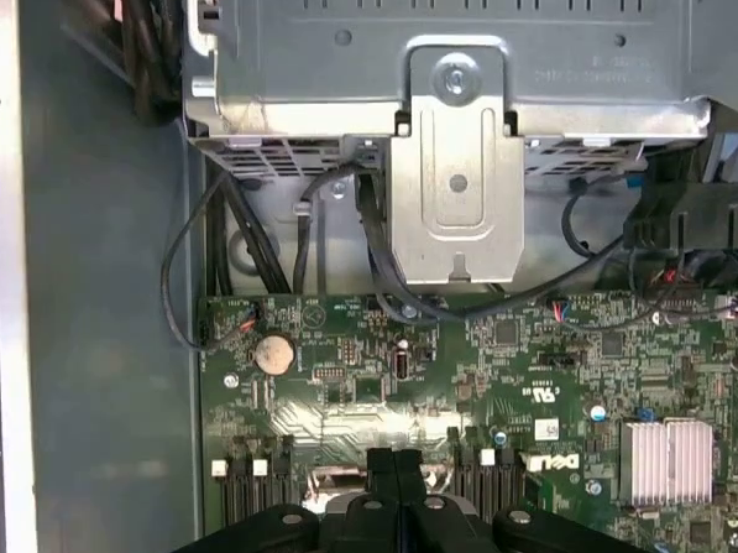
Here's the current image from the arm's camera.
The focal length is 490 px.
Question: What's the depth of the surface at (x=453, y=107) in this frame (millimetres)? Digits only.
Answer: 175

Question: Compute the norm of the vector from the surface at (x=633, y=302) to the surface at (x=422, y=186). Measure in millimetres. Digits only.
Answer: 159

Question: Which has more distance from the camera: the surface at (x=736, y=61) or the surface at (x=622, y=137)?
Answer: surface at (x=622, y=137)

Question: Guess how far the surface at (x=527, y=76) is from the lens. Measure in millimetres. Digits only.
Answer: 177

Question: Need the farther of the surface at (x=404, y=522) and the surface at (x=633, y=302) from the camera.
Answer: surface at (x=633, y=302)

